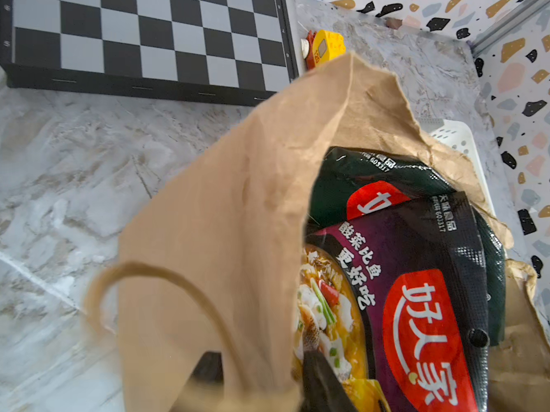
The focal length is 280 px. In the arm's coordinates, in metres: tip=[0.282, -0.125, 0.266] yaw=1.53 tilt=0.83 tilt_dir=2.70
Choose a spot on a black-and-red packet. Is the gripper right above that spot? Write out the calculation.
Black-and-red packet: at (431, 336)
Where the gripper would land: (266, 364)
Error right in the image ≈ 0.120 m
Error up in the image ≈ -0.002 m
Image right, in the arm's axes = (cos(yaw), sin(yaw)) = (cos(1.53), sin(1.53)) = (0.041, 0.999)
Image up, in the arm's axes = (-sin(yaw), cos(yaw)) = (-0.999, 0.041)
Move = error right × image right + error up × image up = 0.120 × (0.041, 0.999) + (-0.002) × (-0.999, 0.041) = (0.007, 0.120) m
Target = tip + move = (0.282, -0.125) + (0.007, 0.120) = (0.289, -0.005) m
Distance to move = √(0.007² + 0.120²) = 0.120 m
Lined up (within 0.02 m)? 0.120 ≥ 0.02, so no
